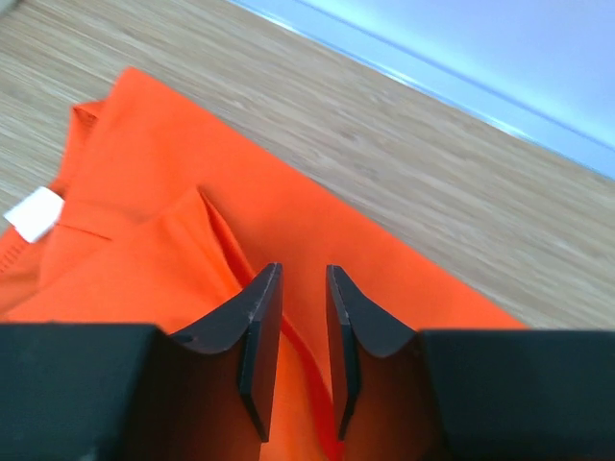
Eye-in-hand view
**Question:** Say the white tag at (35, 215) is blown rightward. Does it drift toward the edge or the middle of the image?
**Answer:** the middle

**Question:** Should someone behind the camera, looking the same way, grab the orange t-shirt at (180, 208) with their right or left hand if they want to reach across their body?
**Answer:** right

